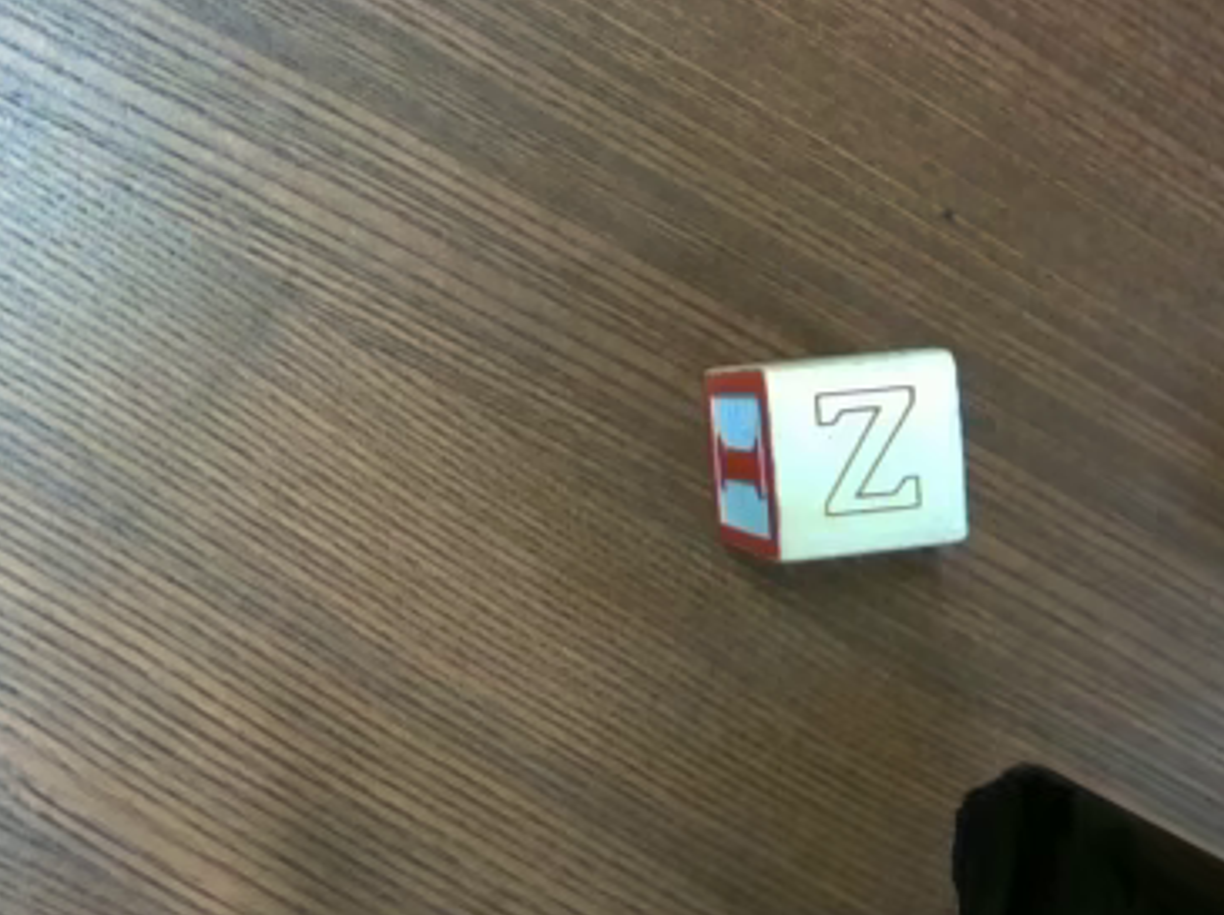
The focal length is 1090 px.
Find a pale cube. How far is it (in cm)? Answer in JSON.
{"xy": [836, 427], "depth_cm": 16.3}
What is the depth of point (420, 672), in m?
0.190
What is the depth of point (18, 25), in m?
0.180
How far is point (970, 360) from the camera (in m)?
0.197
